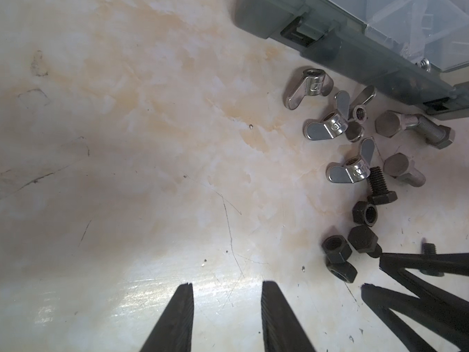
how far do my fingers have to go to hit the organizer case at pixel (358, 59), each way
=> Estimate: 4.4 in right, 3.0 in up and 5.8 in forward.
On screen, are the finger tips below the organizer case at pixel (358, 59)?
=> Yes.
